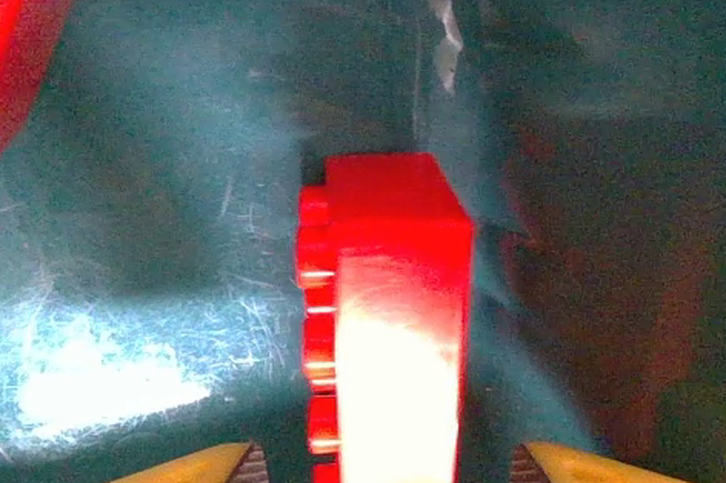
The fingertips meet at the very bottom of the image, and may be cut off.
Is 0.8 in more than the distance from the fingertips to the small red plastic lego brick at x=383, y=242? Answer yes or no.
No.
